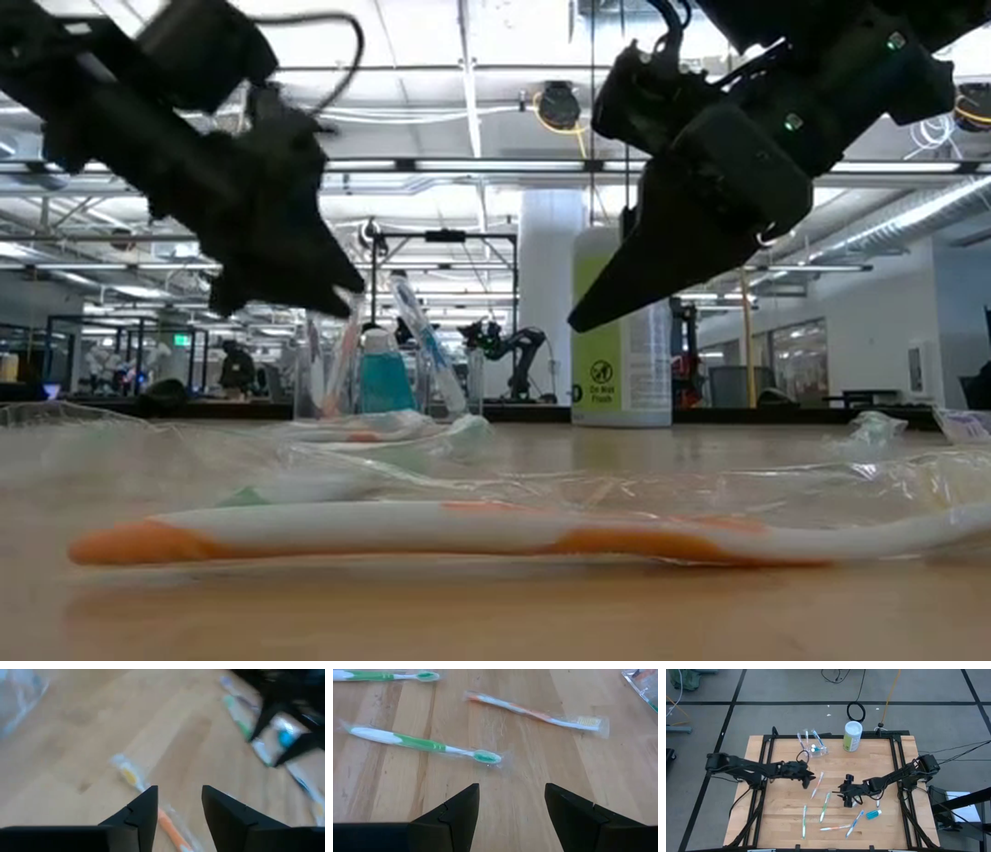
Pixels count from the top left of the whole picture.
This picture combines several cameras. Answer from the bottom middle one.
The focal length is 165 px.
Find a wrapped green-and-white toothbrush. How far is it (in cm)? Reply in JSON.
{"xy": [424, 745], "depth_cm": 19.0}
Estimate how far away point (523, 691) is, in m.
0.25
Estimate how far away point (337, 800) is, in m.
0.16
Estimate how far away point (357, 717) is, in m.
0.20
